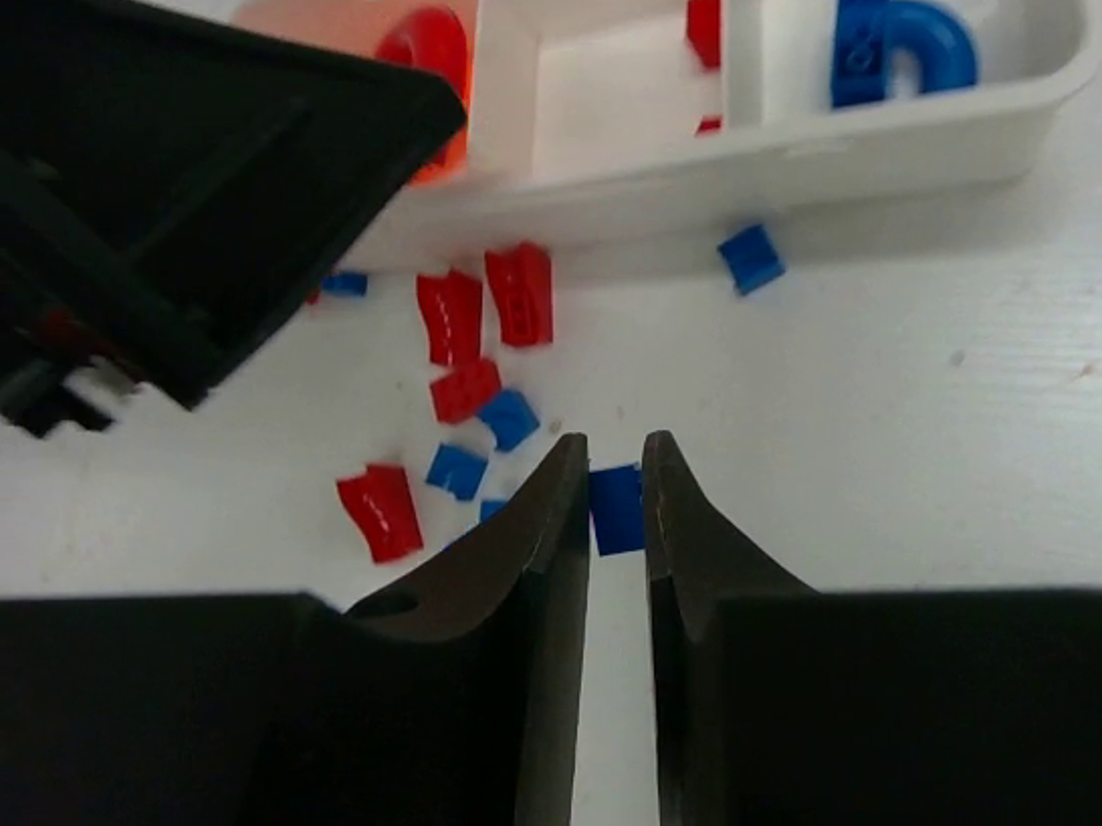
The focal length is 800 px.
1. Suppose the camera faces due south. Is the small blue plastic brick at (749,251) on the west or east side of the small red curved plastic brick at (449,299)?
west
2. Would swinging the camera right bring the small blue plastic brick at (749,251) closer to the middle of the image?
yes
